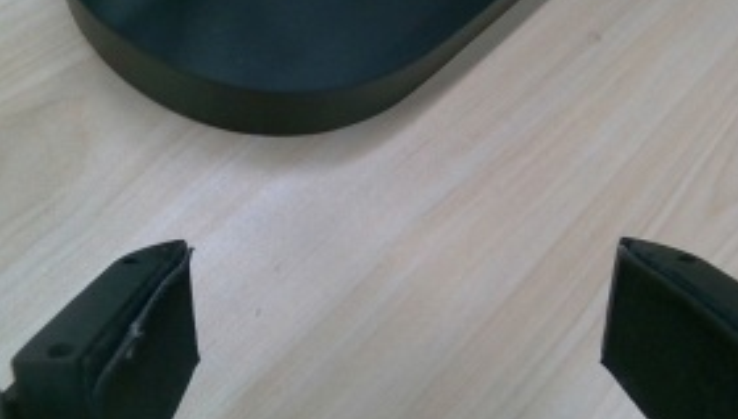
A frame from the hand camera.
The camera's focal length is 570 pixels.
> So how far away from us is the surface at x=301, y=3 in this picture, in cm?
approx. 21.4cm
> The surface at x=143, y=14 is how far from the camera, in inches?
approx. 7.8in
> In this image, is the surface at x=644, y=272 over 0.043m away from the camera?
yes
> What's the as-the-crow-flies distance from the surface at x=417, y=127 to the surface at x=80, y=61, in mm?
approx. 117mm
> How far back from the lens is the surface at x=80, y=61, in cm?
approx. 18.9cm
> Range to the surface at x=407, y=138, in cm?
approx. 20.5cm
